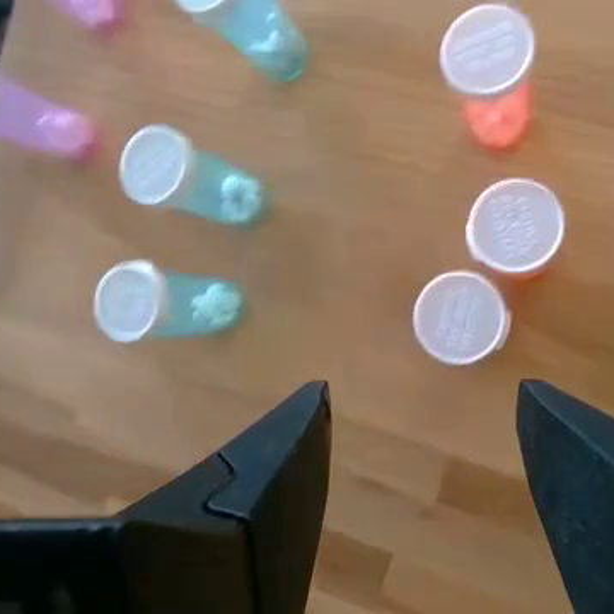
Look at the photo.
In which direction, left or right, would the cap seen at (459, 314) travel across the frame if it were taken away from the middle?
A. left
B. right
B.

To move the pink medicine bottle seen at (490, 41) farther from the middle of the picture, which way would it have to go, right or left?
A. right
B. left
A.

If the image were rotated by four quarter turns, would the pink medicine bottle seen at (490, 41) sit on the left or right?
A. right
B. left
A.

